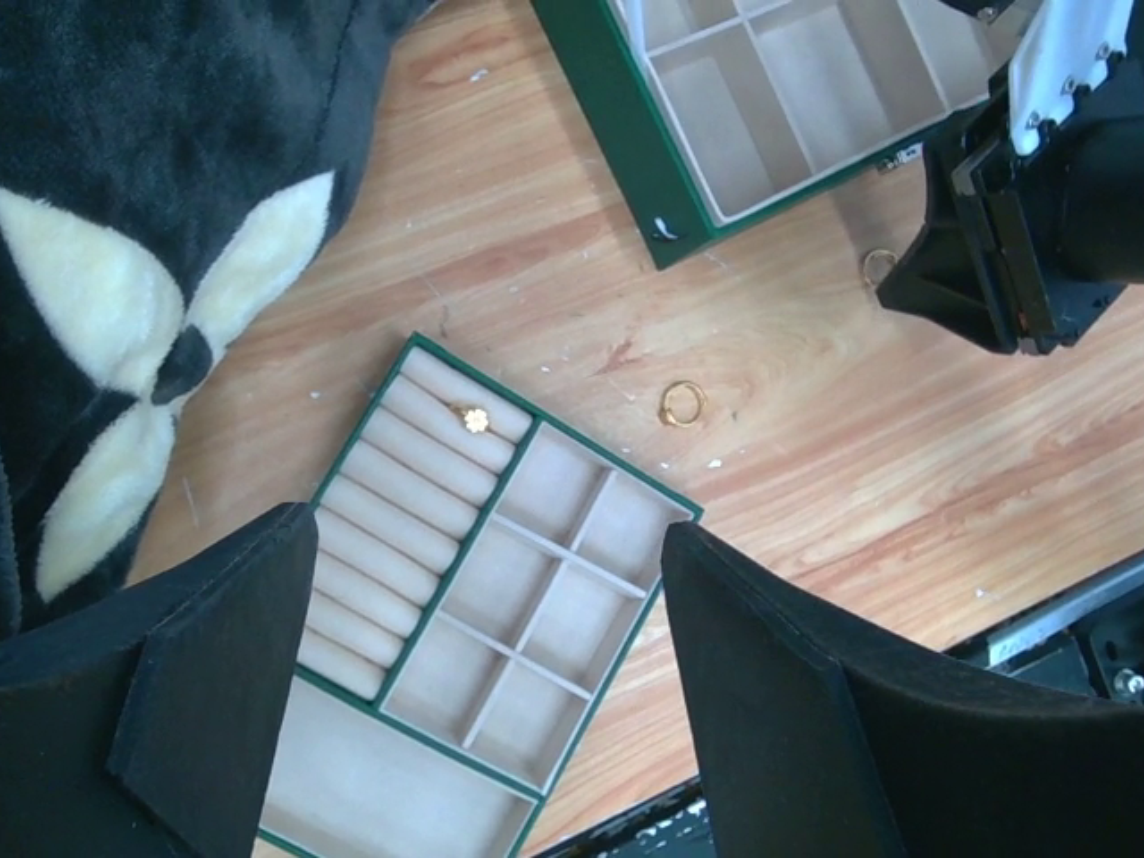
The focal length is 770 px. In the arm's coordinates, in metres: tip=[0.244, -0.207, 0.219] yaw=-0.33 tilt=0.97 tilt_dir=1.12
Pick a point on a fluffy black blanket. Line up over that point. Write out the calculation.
Fluffy black blanket: pixel (38, 183)
Going straight down, the gripper lands at: (416, 515)
Error right in the image ≈ -0.105 m
Error up in the image ≈ 0.080 m
Image right, in the arm's axes = (cos(yaw), sin(yaw)) = (cos(-0.33), sin(-0.33)) = (0.946, -0.324)
Image up, in the arm's axes = (-sin(yaw), cos(yaw)) = (0.324, 0.946)
Move = error right × image right + error up × image up = -0.105 × (0.946, -0.324) + 0.080 × (0.324, 0.946) = (-0.073, 0.110) m
Target = tip + move = (0.244, -0.207) + (-0.073, 0.110) = (0.171, -0.097) m
Length of the move = √((-0.073)² + 0.110²) = 0.132 m
Lined up to begin with (within 0.02 m)? 0.132 ≥ 0.02, so no
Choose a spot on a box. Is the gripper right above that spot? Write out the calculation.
Box: pixel (496, 526)
Going straight down, the gripper lands at: (416, 515)
Error right in the image ≈ 0.036 m
Error up in the image ≈ -0.003 m
Image right, in the arm's axes = (cos(yaw), sin(yaw)) = (cos(-0.33), sin(-0.33)) = (0.946, -0.324)
Image up, in the arm's axes = (-sin(yaw), cos(yaw)) = (0.324, 0.946)
Move = error right × image right + error up × image up = 0.036 × (0.946, -0.324) + (-0.003) × (0.324, 0.946) = (0.033, -0.015) m
Target = tip + move = (0.244, -0.207) + (0.033, -0.015) = (0.277, -0.222) m
Length of the move = √(0.033² + (-0.015)²) = 0.036 m
Lined up (within 0.02 m)? 0.036 ≥ 0.02, so no
